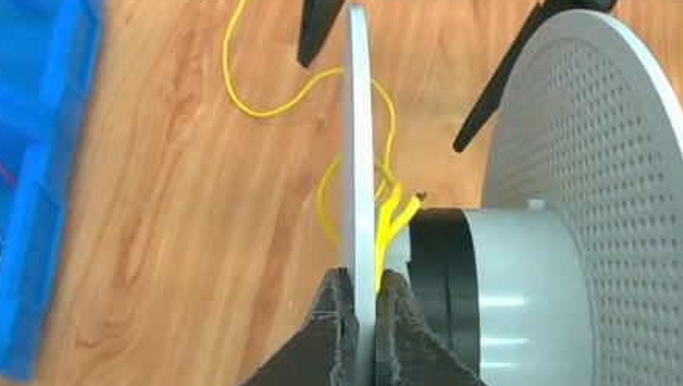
Compute the depth of the surface at <314, 158> in camera coordinates. Measure in cm. Just the number.
=> 46.8
how far away is the surface at <587, 182> from the camera in this shot
Measure in cm. Just the number.
=> 16.8
how far away is the surface at <626, 189> from the camera in this shot
Measure in cm. Just the number.
=> 14.9
